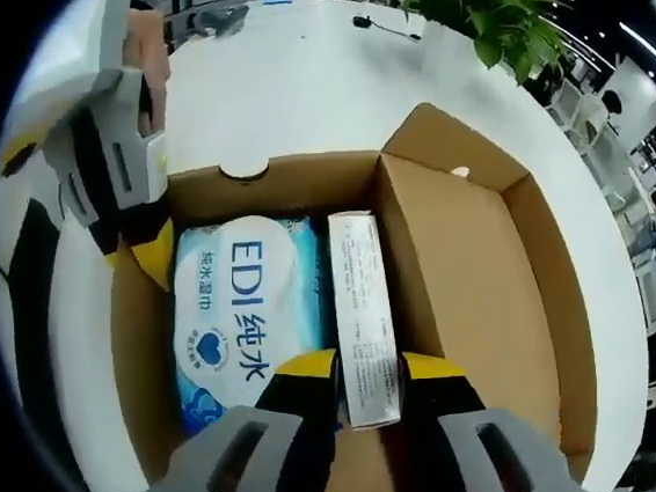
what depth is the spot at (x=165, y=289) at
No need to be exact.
13 centimetres
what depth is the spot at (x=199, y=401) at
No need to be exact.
10 centimetres
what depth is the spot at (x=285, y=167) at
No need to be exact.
12 centimetres
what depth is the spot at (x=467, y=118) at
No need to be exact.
33 centimetres
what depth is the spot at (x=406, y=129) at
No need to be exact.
12 centimetres
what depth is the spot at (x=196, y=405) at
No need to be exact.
10 centimetres
